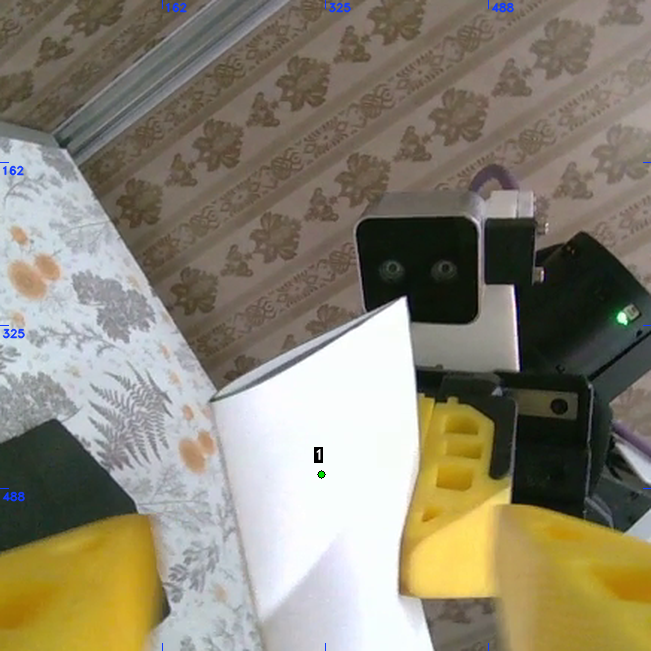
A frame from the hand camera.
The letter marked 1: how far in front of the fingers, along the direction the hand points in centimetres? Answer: 1.3 cm
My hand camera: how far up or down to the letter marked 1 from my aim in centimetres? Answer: 0.2 cm up
